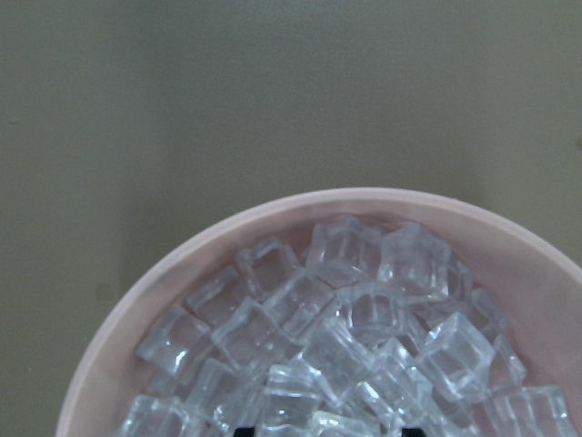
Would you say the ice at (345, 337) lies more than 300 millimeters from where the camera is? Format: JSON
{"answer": false}
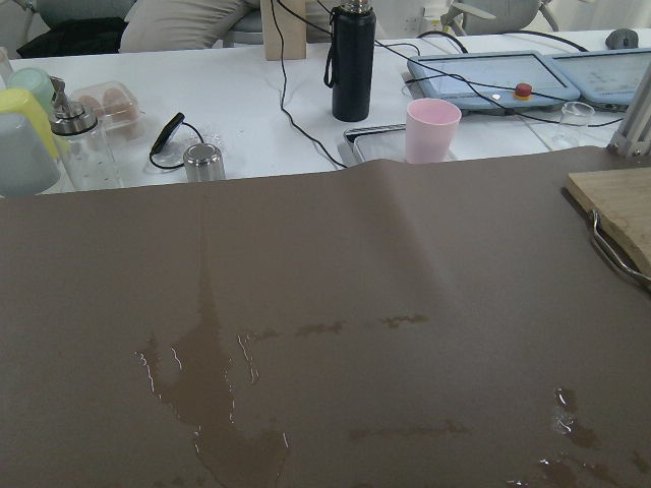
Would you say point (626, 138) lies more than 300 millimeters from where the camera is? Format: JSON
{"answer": true}
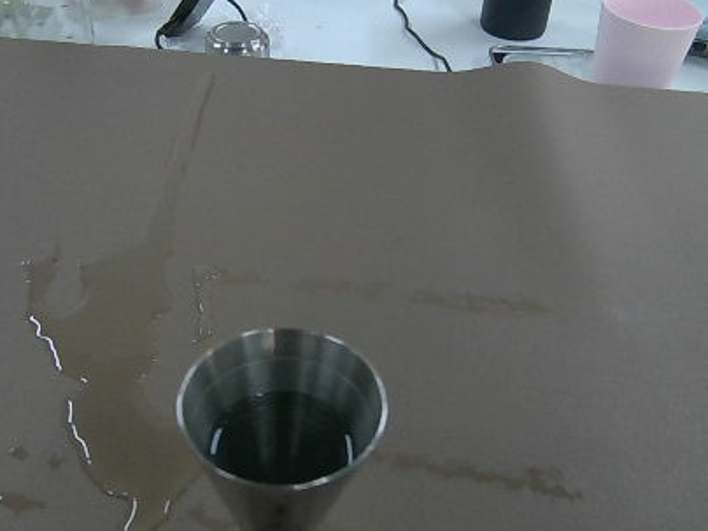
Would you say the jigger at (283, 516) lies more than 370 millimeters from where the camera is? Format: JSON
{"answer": false}
